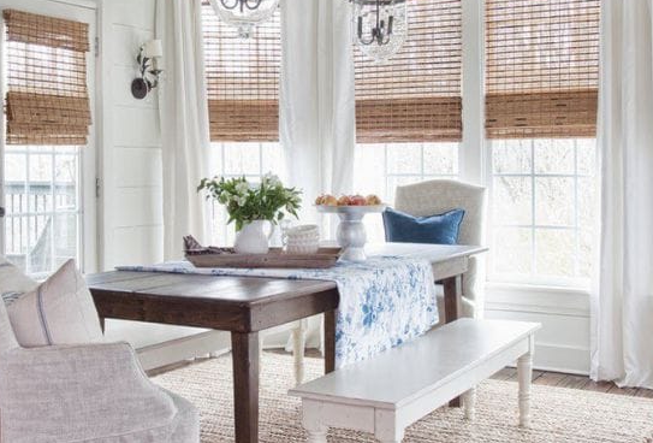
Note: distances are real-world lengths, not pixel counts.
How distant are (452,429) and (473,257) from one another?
108 cm

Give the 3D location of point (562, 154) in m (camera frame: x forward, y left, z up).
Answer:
(5.21, -1.38, 0.39)

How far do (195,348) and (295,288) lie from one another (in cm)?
106

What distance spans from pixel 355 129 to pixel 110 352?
3.53 m

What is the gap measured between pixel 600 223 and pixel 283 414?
2056 mm

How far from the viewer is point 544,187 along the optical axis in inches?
208

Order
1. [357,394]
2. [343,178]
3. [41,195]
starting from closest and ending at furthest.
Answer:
1. [357,394]
2. [41,195]
3. [343,178]

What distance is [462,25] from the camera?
5.34 m

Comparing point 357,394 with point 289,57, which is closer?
point 357,394

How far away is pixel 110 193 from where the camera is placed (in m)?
5.09

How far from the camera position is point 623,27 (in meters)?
4.77

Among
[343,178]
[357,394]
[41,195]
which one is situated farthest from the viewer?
[343,178]

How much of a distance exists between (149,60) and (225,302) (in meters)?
3.02

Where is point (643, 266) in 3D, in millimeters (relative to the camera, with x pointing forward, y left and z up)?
(4778, -1685, -238)

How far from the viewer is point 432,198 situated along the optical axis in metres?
5.07

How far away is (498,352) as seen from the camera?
11.3ft

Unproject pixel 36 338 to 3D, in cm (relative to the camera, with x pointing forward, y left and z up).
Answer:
(225, 75, -30)

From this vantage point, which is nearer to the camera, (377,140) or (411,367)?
(411,367)

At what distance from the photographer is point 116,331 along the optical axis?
5187 millimetres

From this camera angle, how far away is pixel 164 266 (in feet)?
11.4

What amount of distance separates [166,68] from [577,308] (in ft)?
9.43

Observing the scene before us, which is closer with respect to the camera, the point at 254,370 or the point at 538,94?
the point at 254,370

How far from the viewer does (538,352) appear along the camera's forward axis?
5.25 metres
